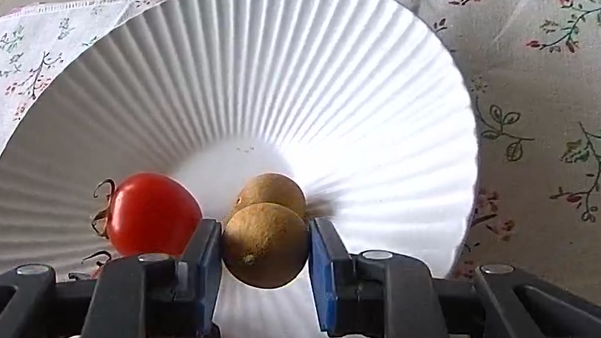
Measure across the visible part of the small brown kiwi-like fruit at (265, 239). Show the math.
True span: about 2.1 cm
Edges: (265, 202), (265, 287)
Apparent span = 287 - 202 = 85 px
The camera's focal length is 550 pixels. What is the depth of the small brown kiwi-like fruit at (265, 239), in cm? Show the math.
Distance from the camera = focal length * true span / apparent span = 550 * 2.1 / 85 = 13.6 cm
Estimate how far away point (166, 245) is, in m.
0.20
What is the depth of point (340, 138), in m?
0.21
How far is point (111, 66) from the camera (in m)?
0.27
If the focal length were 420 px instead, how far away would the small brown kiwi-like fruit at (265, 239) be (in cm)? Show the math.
Distance from the camera = focal length * true span / apparent span = 420 * 2.1 / 85 = 10.4 cm
